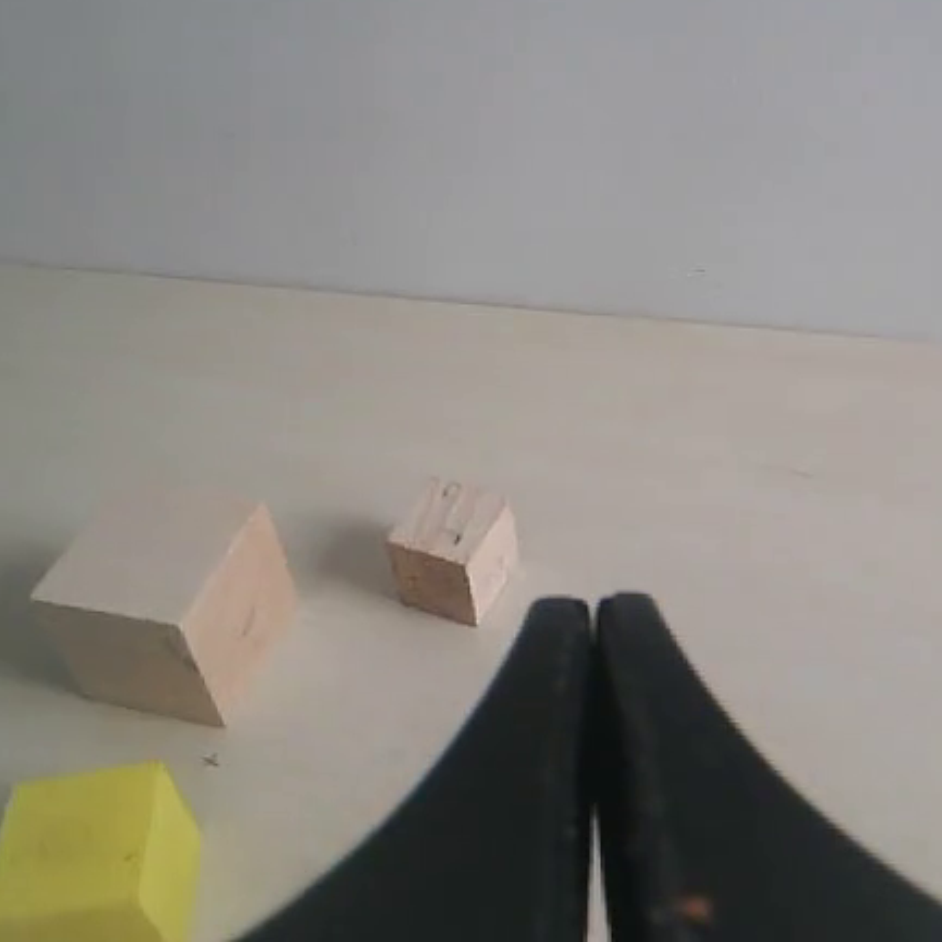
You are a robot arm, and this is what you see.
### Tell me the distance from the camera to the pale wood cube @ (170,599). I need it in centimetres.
48.4 cm

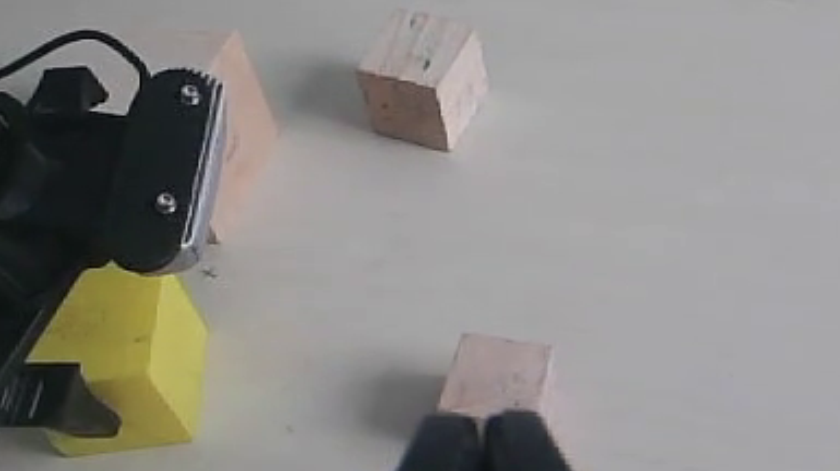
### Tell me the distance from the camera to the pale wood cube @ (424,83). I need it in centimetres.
54.1 cm

